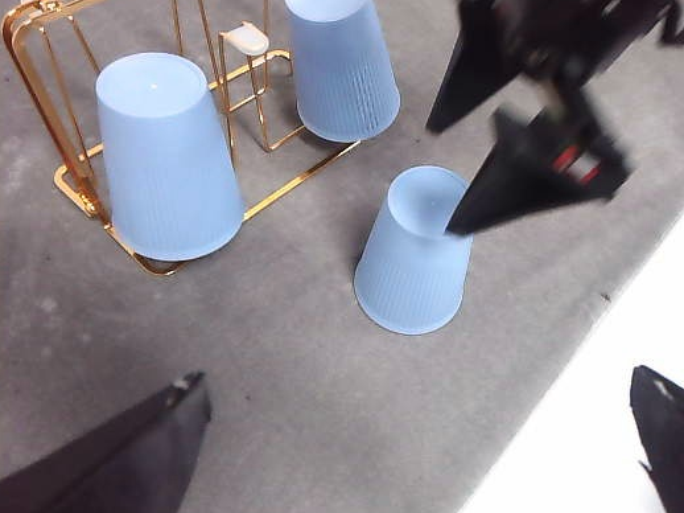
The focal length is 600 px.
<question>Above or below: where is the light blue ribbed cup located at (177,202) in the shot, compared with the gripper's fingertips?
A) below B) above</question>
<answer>B</answer>
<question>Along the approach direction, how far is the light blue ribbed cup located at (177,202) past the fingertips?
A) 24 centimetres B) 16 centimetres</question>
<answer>A</answer>
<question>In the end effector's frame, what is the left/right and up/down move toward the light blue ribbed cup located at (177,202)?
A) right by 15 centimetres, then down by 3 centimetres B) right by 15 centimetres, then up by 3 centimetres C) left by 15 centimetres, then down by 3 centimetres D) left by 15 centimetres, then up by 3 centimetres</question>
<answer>C</answer>
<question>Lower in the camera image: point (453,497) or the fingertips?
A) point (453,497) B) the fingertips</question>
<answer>A</answer>
